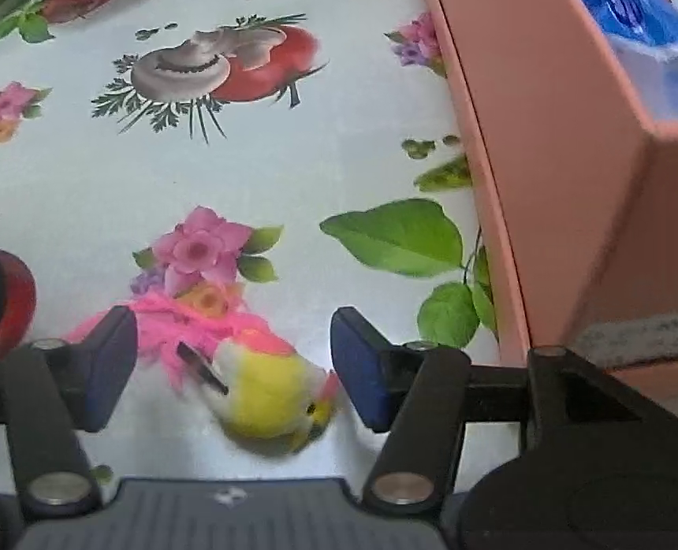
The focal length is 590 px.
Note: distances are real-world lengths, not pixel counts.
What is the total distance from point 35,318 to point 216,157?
0.349 ft

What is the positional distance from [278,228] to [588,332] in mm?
133

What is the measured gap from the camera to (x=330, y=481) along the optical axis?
6.9cm

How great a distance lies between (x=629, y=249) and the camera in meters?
0.10

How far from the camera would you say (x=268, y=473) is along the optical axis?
0.18m

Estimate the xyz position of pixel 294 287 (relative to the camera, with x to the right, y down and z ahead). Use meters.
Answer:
(-0.016, 0.004, 0.213)

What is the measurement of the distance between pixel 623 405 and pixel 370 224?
0.498 feet

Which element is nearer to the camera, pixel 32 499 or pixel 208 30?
pixel 32 499

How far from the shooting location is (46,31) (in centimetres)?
33.4

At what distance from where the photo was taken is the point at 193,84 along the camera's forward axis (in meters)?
0.28

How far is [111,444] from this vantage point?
0.602 feet

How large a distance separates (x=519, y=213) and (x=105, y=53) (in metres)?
0.27

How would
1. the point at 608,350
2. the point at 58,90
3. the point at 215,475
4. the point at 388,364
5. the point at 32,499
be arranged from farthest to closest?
the point at 58,90 > the point at 215,475 > the point at 608,350 > the point at 388,364 > the point at 32,499

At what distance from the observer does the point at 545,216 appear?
13.9 centimetres

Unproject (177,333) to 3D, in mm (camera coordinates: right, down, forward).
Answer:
(-57, 22, 204)

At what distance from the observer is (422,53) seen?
0.28 metres

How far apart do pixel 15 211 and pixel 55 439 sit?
0.709ft

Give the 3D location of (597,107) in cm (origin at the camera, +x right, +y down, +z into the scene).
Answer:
(4.9, -2.9, 9.8)

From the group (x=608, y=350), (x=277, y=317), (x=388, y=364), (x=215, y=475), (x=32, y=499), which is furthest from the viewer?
(x=277, y=317)

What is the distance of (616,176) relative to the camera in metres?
0.09

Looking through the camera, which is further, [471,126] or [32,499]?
[471,126]

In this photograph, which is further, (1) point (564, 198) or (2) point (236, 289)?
(2) point (236, 289)

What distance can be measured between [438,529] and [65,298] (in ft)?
0.65
